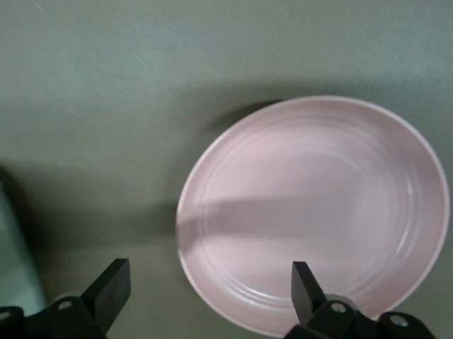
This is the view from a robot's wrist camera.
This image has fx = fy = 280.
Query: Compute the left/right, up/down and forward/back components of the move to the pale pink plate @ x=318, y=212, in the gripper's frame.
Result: Move 82 mm to the right, 25 mm up and 57 mm forward.
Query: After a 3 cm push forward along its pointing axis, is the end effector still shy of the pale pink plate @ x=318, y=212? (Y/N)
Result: Y
